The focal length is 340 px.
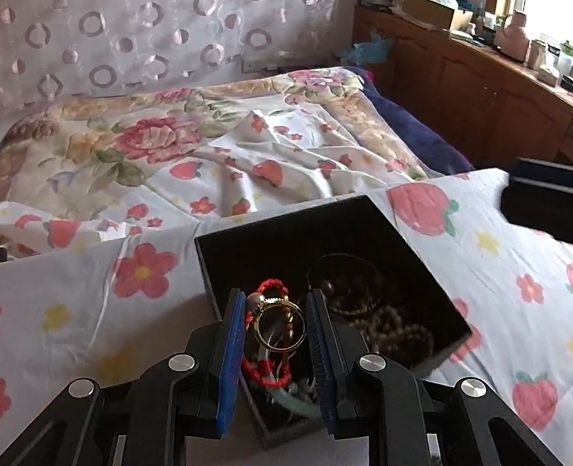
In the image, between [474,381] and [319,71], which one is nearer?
[474,381]

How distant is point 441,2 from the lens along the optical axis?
1.260 metres

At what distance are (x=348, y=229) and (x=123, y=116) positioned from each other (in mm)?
1037

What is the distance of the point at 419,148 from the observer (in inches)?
37.08

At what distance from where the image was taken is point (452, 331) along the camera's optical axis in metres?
0.178

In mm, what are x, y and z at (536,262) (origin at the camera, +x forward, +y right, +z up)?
(275, 259, -35)

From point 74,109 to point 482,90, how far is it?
1.671 meters

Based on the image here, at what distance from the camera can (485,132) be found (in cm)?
126.8

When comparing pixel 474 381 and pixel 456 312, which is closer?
pixel 474 381

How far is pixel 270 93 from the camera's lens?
45.07 inches

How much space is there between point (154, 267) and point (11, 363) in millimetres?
150

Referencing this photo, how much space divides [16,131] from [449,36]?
1890mm

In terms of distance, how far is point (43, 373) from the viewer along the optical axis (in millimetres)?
180

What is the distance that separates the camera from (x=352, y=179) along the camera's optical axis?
27.83 inches

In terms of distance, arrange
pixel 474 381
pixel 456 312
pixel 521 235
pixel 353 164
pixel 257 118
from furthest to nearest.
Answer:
pixel 257 118
pixel 353 164
pixel 521 235
pixel 456 312
pixel 474 381

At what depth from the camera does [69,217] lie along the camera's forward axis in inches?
25.73

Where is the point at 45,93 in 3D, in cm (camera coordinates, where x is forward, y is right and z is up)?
(143.1, -138.7, 78.8)

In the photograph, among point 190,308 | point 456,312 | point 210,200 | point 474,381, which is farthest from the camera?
point 210,200

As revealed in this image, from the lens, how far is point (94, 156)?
814 millimetres

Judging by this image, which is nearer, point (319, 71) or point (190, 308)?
point (190, 308)

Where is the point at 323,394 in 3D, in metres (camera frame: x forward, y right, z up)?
(0.080, 0.010, -0.042)

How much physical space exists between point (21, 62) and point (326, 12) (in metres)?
1.845

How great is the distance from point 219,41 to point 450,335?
1.963 m
